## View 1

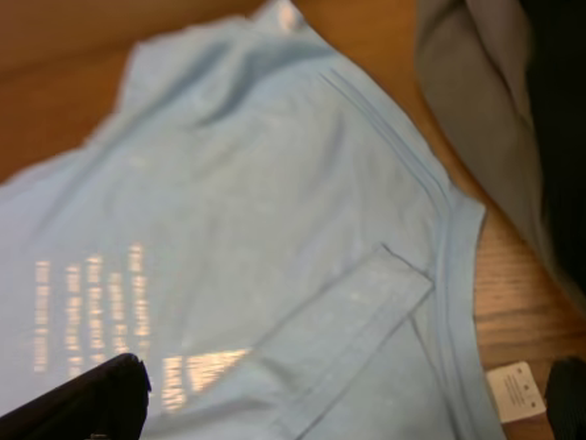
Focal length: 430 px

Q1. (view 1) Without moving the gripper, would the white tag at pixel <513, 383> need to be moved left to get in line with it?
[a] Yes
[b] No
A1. [a]

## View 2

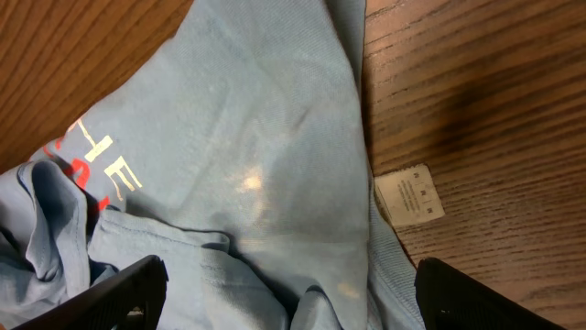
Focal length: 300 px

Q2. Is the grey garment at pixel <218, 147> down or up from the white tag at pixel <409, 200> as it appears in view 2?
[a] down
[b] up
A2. [b]

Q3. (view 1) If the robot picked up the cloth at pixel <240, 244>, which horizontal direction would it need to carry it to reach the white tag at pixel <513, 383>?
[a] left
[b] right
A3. [b]

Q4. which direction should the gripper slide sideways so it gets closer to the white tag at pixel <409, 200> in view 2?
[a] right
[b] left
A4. [a]

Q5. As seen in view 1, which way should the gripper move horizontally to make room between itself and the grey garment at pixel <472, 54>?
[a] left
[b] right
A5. [a]

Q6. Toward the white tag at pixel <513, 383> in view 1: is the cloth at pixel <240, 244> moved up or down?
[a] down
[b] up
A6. [a]

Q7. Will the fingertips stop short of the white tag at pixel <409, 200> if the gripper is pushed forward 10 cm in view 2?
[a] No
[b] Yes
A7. [a]

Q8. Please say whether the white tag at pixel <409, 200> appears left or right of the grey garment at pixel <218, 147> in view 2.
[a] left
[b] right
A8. [b]

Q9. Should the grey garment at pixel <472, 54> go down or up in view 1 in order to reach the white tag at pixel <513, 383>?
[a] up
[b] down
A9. [b]

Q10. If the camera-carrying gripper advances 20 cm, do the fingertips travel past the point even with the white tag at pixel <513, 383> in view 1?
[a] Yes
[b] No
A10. [a]

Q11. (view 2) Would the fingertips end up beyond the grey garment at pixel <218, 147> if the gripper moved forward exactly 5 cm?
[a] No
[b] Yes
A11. [a]

